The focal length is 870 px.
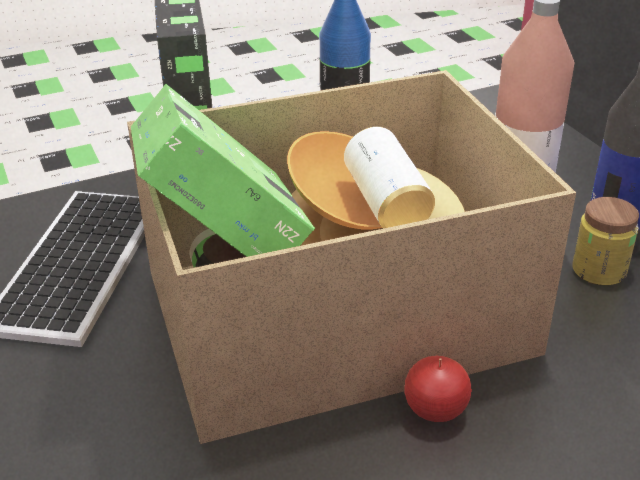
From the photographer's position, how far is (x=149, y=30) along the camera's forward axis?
11.128 feet

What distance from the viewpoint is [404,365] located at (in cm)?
92.4

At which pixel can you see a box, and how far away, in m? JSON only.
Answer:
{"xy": [215, 177], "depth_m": 0.807}

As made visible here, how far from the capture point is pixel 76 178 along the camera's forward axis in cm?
253.5

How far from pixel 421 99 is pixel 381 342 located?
35.5 centimetres

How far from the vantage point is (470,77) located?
3.05 meters

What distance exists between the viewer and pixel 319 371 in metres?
0.89

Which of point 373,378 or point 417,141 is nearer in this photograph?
point 373,378

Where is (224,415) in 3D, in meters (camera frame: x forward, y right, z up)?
(0.879, -0.097, -0.177)

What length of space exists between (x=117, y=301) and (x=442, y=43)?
246.6 centimetres

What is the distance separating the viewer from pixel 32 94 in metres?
2.98

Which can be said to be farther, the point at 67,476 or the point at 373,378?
the point at 373,378

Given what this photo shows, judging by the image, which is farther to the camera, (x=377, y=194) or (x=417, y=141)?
(x=417, y=141)

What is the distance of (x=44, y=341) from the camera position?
101.2cm

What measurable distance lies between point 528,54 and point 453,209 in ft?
0.71

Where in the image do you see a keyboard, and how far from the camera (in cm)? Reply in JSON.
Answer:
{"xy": [72, 270], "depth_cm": 110.1}

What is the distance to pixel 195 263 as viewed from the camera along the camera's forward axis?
1.06m

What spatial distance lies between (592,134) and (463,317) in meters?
0.75

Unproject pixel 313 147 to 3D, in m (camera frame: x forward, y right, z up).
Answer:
(1.033, -0.008, 0.110)
